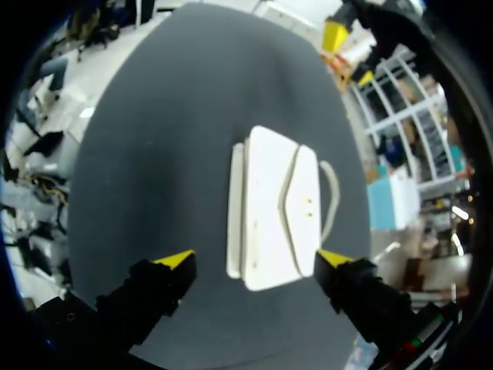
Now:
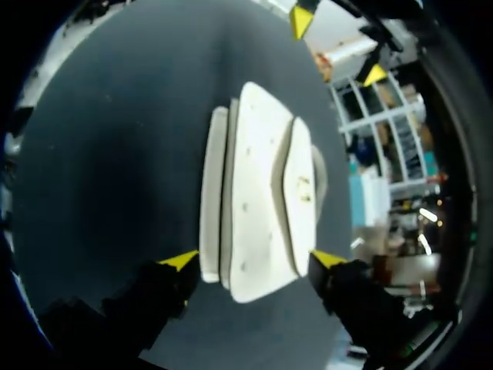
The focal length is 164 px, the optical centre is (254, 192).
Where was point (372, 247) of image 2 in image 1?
[406, 250]
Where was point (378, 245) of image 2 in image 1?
[412, 248]
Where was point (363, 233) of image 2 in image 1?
[399, 236]
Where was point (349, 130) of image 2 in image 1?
[376, 131]
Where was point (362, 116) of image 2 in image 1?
[387, 115]
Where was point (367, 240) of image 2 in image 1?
[402, 243]
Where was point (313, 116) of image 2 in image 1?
[325, 131]
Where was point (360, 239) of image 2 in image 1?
[395, 242]
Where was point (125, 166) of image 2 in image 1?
[172, 194]
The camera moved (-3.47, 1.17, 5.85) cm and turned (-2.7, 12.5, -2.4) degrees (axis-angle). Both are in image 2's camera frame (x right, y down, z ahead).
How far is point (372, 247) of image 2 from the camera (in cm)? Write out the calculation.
In image 1: (406, 250)
Lens distortion: too large to triangulate
Depth ≈ 331.4 cm
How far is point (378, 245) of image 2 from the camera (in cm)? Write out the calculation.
In image 1: (412, 248)
Lens distortion: too large to triangulate
Depth ≈ 320.9 cm
